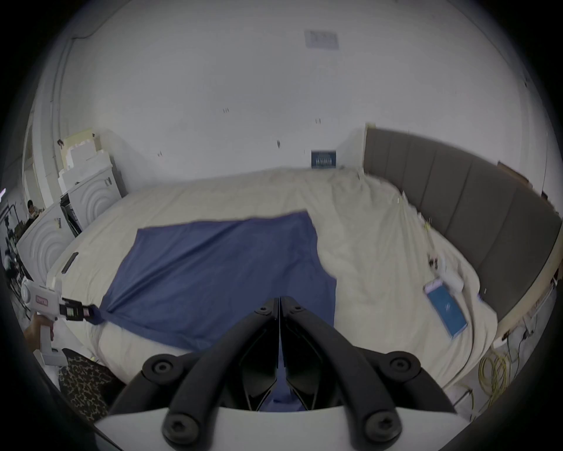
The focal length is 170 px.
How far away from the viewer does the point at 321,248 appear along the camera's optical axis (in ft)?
1.359

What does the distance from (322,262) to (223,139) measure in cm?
106.6

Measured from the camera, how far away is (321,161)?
3.589 ft

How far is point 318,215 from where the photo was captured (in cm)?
53.5

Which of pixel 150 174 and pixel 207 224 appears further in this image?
pixel 150 174

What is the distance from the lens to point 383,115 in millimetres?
863

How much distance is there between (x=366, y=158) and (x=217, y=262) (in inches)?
39.60

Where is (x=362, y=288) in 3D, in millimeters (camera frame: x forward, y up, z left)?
(306, -130, -167)

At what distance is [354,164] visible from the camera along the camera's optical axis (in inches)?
42.98

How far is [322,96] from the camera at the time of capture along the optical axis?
0.846m

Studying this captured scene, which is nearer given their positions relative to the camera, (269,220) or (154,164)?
(269,220)

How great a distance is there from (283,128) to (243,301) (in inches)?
41.07

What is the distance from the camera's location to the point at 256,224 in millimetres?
491

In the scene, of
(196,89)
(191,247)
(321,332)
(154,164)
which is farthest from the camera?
(154,164)

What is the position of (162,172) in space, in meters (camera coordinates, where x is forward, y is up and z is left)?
(1.139, 0.453, 1.019)

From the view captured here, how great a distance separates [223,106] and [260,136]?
0.338 metres

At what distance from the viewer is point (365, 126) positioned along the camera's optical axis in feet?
2.924

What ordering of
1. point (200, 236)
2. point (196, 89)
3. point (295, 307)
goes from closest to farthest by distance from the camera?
1. point (295, 307)
2. point (200, 236)
3. point (196, 89)

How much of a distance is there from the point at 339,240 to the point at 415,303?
249 mm

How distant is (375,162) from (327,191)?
0.399m

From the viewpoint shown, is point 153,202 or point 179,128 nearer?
point 153,202

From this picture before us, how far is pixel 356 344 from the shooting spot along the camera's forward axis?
21.8cm

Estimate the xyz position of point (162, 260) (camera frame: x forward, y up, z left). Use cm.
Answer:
(40.9, -10.4, 35.8)
